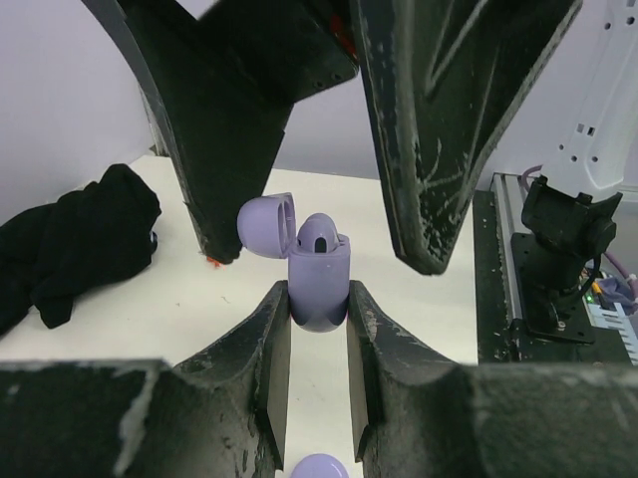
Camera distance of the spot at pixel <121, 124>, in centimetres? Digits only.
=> 80.2
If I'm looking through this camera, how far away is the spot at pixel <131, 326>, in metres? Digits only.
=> 0.463
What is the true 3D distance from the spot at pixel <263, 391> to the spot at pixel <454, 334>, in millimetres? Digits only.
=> 410
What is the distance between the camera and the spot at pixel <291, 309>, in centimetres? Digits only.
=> 12.8
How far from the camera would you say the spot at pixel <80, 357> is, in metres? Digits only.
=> 0.428
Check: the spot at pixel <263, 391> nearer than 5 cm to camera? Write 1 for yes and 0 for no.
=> 0
